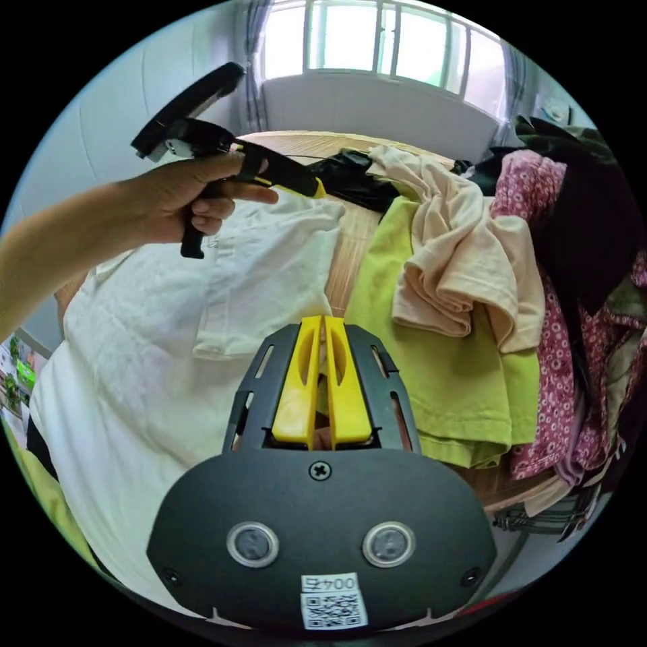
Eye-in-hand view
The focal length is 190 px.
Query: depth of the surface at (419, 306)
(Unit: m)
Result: 0.168
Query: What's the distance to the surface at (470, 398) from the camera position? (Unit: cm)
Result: 11.8
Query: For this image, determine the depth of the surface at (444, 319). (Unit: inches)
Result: 6.5
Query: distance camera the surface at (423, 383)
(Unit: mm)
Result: 146
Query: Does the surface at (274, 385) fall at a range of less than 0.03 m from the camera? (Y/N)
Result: N
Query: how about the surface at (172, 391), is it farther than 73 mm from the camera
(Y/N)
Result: Y
